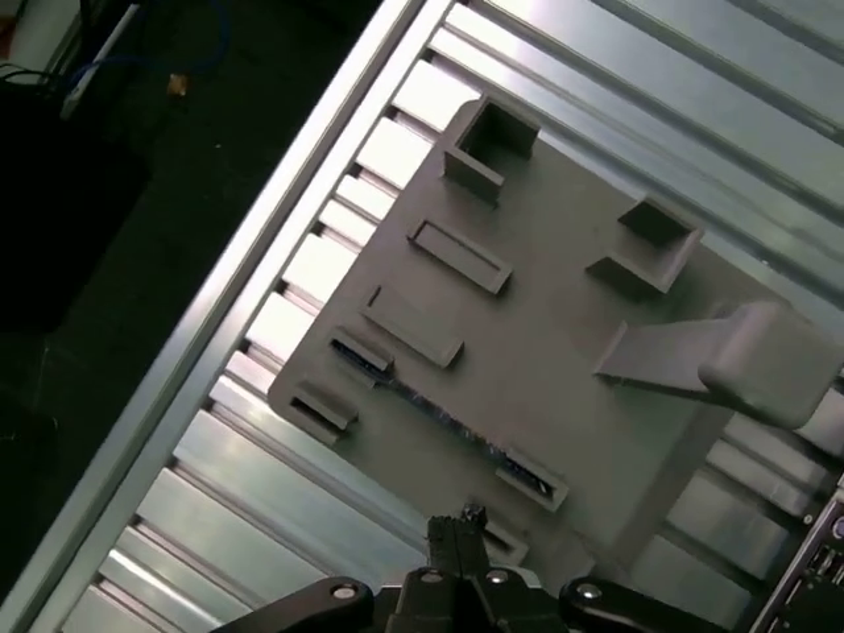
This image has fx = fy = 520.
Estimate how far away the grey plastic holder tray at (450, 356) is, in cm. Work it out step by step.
True size ≈ 21.6 cm
Edges: (371, 240), (700, 463)
Size in the image = √((700 - 371)² + (463 - 240)²) = 397 px
Distance from the camera = focal length × true size / size in the image = 520 × 21.6 / 397 = 28.3 cm
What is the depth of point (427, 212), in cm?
28.9
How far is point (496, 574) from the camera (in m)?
0.119
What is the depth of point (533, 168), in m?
0.287
